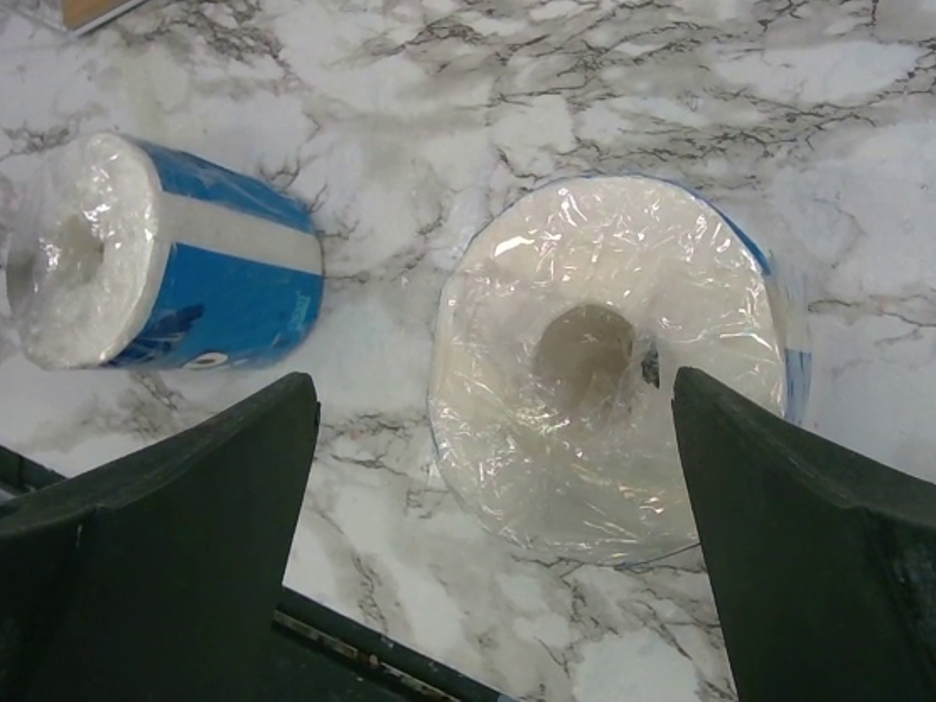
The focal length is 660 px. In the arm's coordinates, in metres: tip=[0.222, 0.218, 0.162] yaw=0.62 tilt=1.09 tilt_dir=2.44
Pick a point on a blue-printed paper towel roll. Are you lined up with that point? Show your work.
Blue-printed paper towel roll: pixel (156, 259)
Going straight down, the gripper lands at: (563, 391)
Error right in the image ≈ -0.178 m
Error up in the image ≈ 0.057 m
Image right, in the arm's axes = (cos(yaw), sin(yaw)) = (cos(0.62), sin(0.62)) = (0.814, 0.581)
Image up, in the arm's axes = (-sin(yaw), cos(yaw)) = (-0.581, 0.814)
Move = error right × image right + error up × image up = -0.178 × (0.814, 0.581) + 0.057 × (-0.581, 0.814) = (-0.178, -0.057) m
Goal = tip + move = (0.222, 0.218) + (-0.178, -0.057) = (0.044, 0.161) m
Length of the move = √((-0.178)² + (-0.057)²) = 0.187 m
Lined up (within 0.02 m)? 0.187 ≥ 0.02, so no
